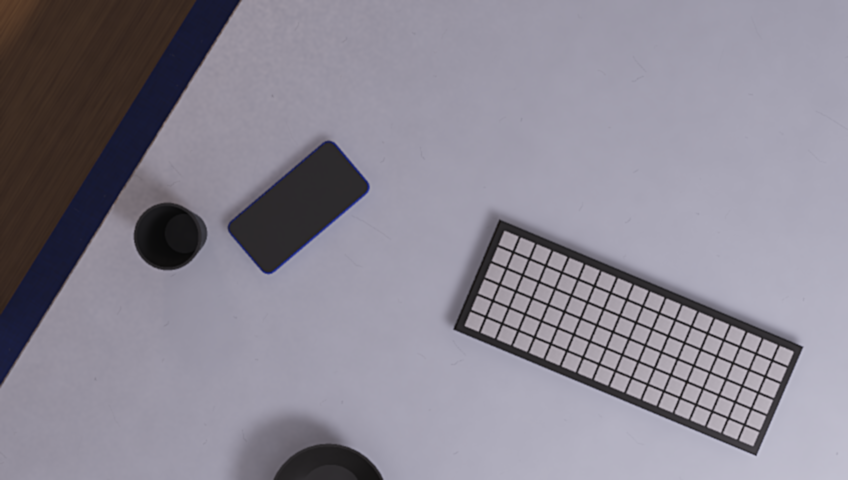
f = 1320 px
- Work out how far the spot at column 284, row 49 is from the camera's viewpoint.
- The spot at column 284, row 49 sits about 1.43 meters away.
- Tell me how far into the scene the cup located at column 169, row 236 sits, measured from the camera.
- Approximately 1.44 meters.
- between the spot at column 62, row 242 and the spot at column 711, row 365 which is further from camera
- The spot at column 62, row 242 is the farther one.
